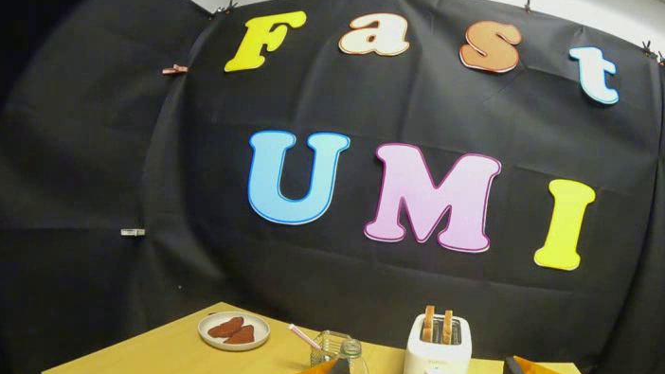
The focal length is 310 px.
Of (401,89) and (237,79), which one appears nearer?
(401,89)

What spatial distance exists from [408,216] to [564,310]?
1.800 feet

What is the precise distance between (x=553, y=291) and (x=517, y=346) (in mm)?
216

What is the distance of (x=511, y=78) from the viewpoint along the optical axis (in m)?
0.741

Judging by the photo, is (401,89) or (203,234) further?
(203,234)

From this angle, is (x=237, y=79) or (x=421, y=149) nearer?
(x=421, y=149)

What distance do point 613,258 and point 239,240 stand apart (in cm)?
114.8

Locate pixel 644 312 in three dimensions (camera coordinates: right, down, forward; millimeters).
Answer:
(876, 392, 473)

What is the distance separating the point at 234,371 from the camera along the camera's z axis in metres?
0.545

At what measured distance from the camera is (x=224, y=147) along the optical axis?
1.024 meters

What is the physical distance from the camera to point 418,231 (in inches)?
30.46

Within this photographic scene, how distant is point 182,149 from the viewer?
1106 millimetres

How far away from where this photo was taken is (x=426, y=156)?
792 millimetres

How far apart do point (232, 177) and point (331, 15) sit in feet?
2.364

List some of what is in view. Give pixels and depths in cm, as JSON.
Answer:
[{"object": "plate", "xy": [233, 330], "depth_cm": 72.2}]

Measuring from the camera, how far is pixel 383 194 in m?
0.817

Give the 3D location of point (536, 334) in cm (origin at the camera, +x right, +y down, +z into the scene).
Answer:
(55.0, 47.0, 62.9)

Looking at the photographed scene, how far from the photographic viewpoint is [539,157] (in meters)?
0.695
